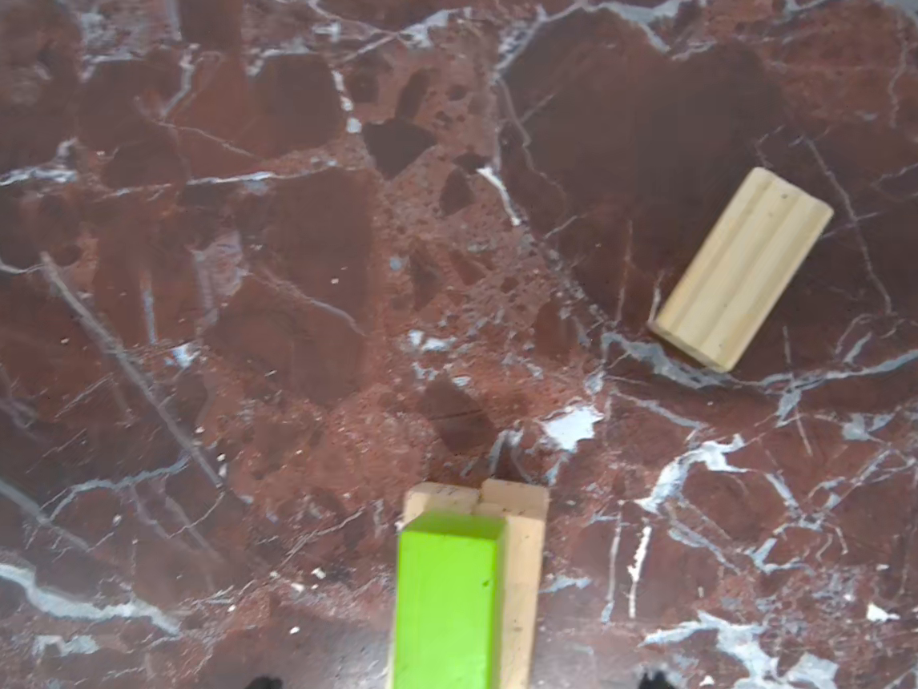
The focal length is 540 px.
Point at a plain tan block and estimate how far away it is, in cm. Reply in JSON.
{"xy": [763, 235], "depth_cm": 18.4}
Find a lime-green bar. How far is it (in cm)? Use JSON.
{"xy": [448, 545], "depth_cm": 15.8}
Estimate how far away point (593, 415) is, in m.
0.209
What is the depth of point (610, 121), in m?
0.210
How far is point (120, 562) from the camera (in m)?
0.252
